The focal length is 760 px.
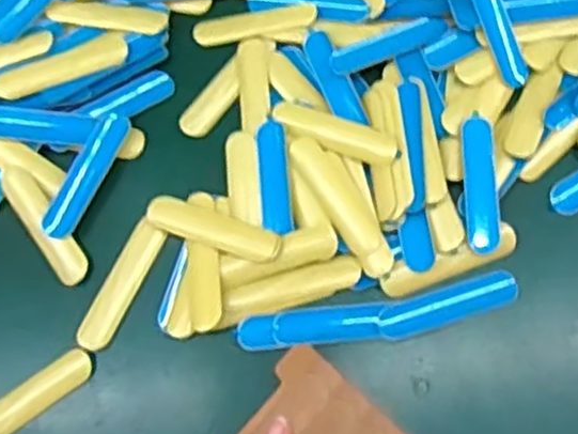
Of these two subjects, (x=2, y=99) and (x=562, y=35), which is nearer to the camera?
(x=562, y=35)

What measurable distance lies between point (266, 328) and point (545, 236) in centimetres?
13.0

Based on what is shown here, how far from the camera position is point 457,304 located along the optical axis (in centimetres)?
33.2

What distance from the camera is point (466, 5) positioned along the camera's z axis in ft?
1.147

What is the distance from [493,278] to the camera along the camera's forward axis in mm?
331

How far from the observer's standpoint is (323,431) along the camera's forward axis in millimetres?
318

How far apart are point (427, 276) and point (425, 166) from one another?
49 mm

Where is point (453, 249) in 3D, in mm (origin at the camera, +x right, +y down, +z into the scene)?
(73, 15, 332)

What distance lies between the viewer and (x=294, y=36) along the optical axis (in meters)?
0.374

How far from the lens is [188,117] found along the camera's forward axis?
37.9cm

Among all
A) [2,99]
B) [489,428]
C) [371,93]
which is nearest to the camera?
[489,428]

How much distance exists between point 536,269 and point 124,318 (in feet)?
0.602

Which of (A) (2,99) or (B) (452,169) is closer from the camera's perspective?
(B) (452,169)

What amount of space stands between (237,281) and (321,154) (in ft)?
0.221

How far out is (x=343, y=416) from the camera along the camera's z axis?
12.55 inches

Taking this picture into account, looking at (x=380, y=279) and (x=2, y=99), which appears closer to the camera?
(x=380, y=279)

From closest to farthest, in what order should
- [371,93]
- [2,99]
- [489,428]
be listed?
[489,428], [371,93], [2,99]

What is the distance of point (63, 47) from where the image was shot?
391 mm

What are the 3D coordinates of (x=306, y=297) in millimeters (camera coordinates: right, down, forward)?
(9, 35, 344)

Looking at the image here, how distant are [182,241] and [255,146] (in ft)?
0.177

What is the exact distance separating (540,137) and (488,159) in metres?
0.028

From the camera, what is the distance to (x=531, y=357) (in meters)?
0.323

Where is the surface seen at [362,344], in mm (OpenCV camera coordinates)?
(33, 54, 335)
